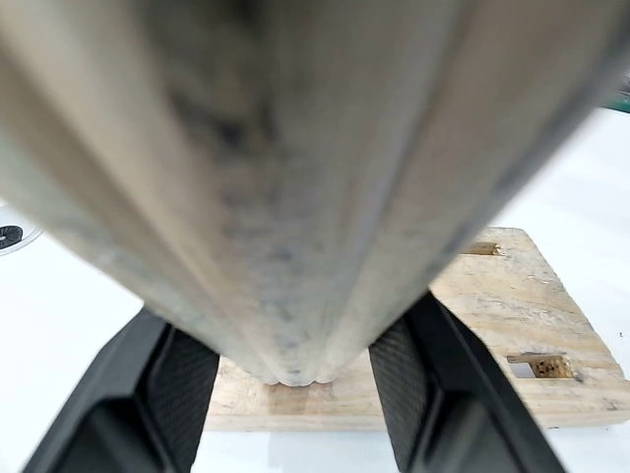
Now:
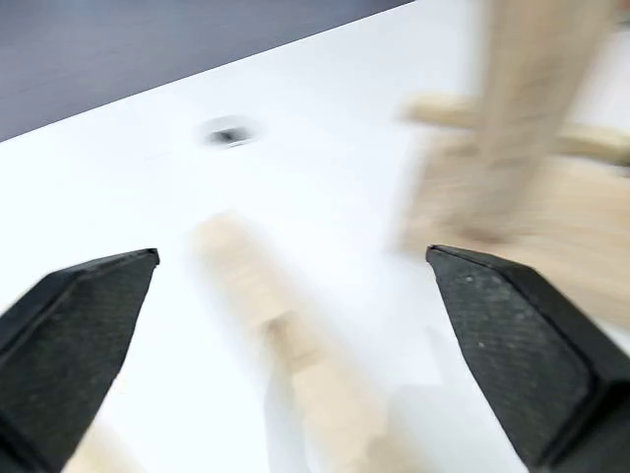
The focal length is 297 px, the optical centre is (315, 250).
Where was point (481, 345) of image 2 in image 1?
on the gripper
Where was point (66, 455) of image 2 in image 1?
on the gripper
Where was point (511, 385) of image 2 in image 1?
on the gripper
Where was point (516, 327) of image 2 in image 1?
on the gripper
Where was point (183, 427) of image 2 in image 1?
out of view
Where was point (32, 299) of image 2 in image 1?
on the gripper
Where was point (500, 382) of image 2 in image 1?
on the gripper
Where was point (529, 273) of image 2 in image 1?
on the gripper
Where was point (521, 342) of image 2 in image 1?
on the gripper
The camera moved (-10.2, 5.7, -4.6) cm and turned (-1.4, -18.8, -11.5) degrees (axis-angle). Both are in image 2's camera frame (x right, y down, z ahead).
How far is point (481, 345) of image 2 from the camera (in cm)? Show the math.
Match in image 1: it moves with the camera, so can't triangulate
Depth by eye ≈ 7.1 cm
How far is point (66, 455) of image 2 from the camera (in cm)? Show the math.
Match in image 1: it moves with the camera, so can't triangulate
Depth by eye ≈ 6.1 cm
